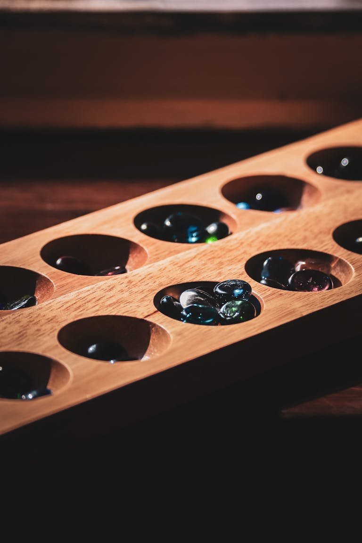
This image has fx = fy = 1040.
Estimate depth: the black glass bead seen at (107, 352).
43.8 centimeters
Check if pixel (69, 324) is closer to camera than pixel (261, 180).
Yes
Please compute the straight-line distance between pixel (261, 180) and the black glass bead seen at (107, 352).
18.3 centimeters
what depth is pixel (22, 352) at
42.6 centimeters
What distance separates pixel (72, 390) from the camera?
40.0 centimeters
